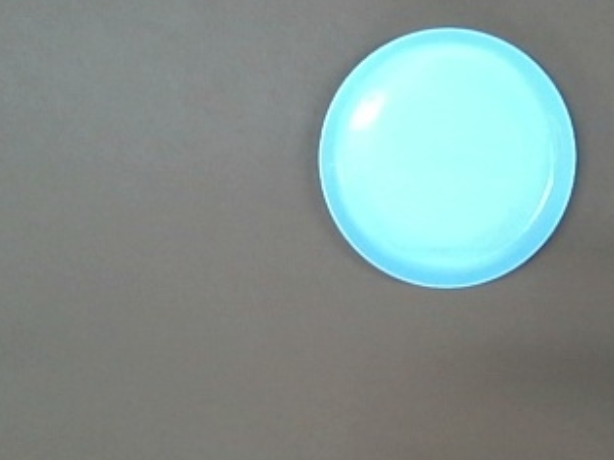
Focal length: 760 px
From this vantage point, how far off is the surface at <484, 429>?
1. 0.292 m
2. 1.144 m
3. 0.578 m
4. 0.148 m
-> 3
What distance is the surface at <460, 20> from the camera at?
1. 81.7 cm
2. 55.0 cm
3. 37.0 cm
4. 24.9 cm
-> 2
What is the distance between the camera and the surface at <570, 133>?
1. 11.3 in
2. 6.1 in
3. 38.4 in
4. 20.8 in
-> 4
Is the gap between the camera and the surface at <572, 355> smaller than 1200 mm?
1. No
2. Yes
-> 2
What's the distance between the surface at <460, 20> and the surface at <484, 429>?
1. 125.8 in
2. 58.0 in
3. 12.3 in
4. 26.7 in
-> 3
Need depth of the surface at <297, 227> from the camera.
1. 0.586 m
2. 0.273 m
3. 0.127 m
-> 1
